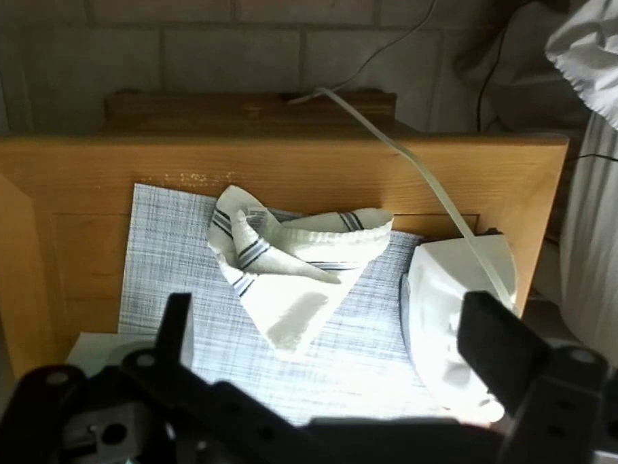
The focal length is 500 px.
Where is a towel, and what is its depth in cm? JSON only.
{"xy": [293, 262], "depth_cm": 51.4}
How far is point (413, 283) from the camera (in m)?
0.570
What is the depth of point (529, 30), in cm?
92.4
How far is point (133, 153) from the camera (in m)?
0.538
